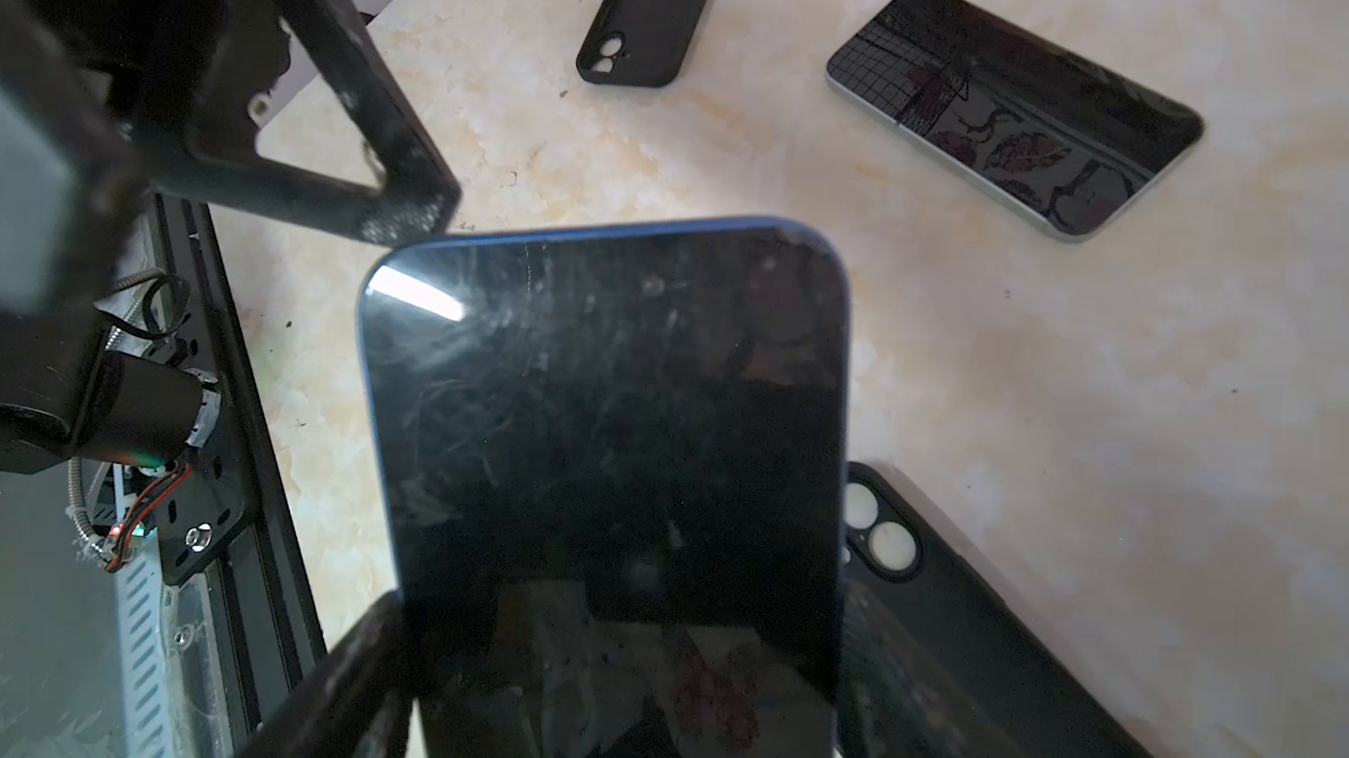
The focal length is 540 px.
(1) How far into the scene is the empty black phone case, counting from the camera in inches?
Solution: 7.5 inches
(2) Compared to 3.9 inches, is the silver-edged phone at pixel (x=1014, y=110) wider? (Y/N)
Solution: N
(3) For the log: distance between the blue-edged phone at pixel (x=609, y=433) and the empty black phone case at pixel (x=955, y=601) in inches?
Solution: 7.2 inches
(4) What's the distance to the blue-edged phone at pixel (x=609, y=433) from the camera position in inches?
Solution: 3.1 inches
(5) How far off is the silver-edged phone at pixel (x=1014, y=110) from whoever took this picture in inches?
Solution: 9.7 inches
